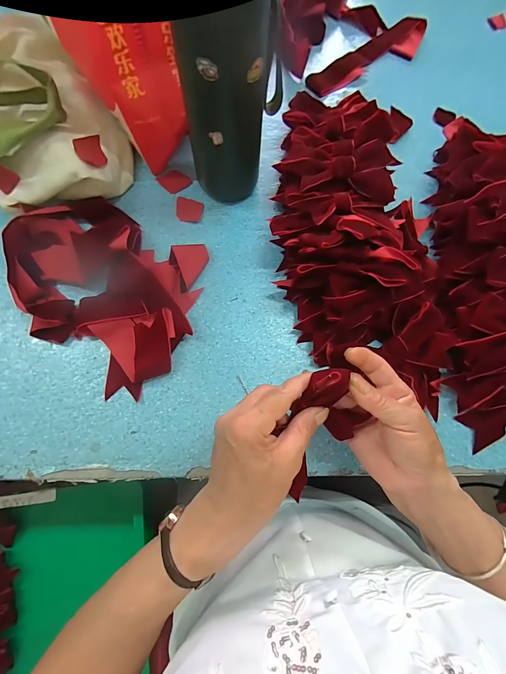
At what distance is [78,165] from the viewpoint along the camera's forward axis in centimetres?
33.8

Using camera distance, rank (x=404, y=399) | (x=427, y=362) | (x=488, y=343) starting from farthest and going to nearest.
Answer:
(x=427, y=362)
(x=488, y=343)
(x=404, y=399)

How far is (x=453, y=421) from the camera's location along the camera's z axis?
0.333 meters

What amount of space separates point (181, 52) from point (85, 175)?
0.165m

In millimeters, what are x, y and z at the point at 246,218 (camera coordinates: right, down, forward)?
(-9, -157, 400)

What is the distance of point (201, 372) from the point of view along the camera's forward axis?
33.8cm

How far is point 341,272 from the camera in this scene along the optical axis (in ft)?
1.050

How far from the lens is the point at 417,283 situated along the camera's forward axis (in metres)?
0.332

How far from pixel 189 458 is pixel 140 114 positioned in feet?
1.249

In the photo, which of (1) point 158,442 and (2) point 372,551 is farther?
(1) point 158,442

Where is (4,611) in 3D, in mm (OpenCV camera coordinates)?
(-366, 405, 444)

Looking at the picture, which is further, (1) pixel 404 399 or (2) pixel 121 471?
(2) pixel 121 471

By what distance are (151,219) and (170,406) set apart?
0.241m

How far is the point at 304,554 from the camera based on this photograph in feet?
0.862

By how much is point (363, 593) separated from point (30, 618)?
0.564 metres

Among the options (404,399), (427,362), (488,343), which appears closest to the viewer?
(404,399)

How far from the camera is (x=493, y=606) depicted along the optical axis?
0.188 meters

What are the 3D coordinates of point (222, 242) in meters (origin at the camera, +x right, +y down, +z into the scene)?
(-0.039, -0.122, 0.389)

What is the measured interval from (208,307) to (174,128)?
0.215 metres

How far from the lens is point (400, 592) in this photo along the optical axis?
0.202m

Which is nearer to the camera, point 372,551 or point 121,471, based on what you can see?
point 372,551

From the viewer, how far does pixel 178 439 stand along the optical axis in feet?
1.039

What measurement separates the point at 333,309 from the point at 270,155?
10.67 inches
